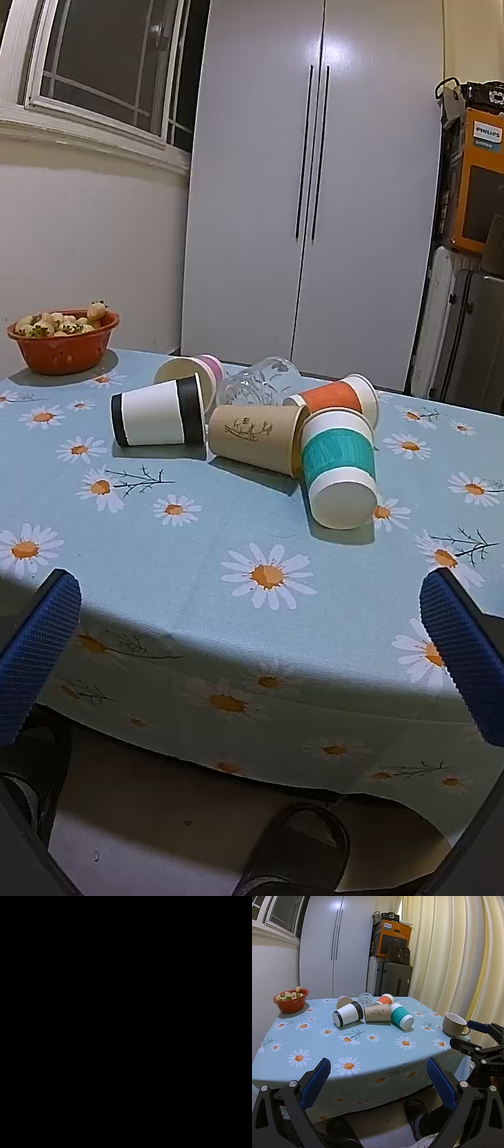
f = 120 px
**Question:** Identify the one closer to the camera: the orange cup located at (385, 999) or the brown cup located at (377, 1012). Return JSON.
**Answer:** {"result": "brown cup"}

**Question:** Is the gap between the camera and the table located at (332, 1049) smaller than 20 centimetres? Return JSON.
**Answer:** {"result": false}

**Question:** Distance between the suitcase located at (393, 979) and the orange cup located at (385, 999) please
Measure in centimeters. Return JSON.
**Answer:** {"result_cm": 93.1}

**Question:** Which is the closer of the two, the suitcase located at (393, 979) or the beige mug located at (454, 1024)? Return JSON.
**Answer:** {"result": "beige mug"}

**Question:** The point at (343, 977) closer than the pink cup located at (343, 1000)? Return JSON.
**Answer:** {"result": false}

